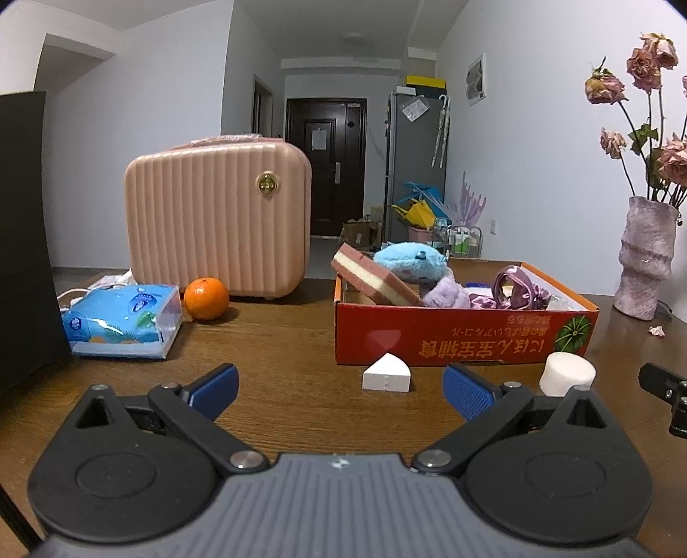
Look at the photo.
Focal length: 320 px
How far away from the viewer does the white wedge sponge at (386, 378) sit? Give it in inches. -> 11.3 in
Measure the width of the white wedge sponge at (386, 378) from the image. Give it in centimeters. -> 4.3 cm
